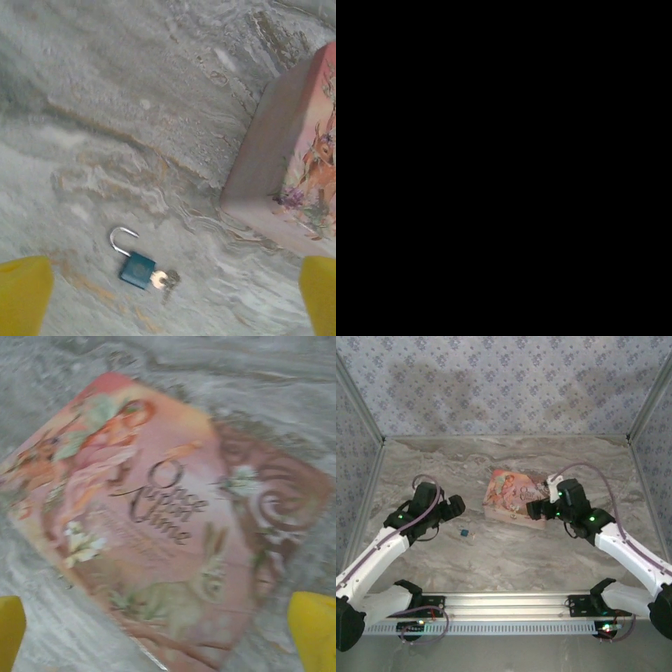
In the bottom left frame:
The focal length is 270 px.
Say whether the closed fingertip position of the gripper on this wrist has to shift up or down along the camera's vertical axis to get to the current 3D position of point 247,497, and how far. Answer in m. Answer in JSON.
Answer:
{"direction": "up", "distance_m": 0.040}

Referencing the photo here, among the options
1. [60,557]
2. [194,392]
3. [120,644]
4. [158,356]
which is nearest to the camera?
[60,557]

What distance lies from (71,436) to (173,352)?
0.842 feet

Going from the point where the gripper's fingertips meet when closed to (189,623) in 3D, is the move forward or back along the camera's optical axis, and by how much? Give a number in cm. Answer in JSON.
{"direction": "forward", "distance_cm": 8.0}

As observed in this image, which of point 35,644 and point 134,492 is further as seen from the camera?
point 35,644

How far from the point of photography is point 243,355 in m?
0.398

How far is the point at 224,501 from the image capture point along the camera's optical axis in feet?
0.679

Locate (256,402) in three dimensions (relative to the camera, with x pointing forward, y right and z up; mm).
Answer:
(356, 113, 130)

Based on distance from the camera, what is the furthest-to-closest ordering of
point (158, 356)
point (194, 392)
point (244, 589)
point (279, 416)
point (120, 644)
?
1. point (158, 356)
2. point (194, 392)
3. point (279, 416)
4. point (120, 644)
5. point (244, 589)

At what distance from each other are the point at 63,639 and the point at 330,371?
45.0 centimetres

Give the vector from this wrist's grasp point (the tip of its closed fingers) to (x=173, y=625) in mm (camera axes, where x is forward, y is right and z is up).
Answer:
(80, 7, -41)

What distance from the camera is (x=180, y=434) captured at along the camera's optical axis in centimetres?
23.8

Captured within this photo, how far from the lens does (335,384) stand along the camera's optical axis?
356mm

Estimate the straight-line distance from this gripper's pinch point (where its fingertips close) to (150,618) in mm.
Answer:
92

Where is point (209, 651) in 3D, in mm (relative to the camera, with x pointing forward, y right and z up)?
(165, 25, -89)

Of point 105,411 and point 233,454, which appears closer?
point 233,454

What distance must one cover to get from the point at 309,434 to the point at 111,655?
32.0 cm

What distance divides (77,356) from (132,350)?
93 mm

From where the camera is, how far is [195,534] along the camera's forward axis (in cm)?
19.8

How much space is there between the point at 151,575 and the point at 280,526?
0.315 feet

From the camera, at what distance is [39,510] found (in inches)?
8.65

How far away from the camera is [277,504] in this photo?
0.662 ft

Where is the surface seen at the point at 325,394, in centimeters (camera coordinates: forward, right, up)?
(35.1, 19.8, 13.6)

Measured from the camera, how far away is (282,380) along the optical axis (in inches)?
14.52

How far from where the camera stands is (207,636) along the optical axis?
169mm

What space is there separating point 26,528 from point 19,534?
111 millimetres

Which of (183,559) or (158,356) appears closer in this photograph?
(183,559)
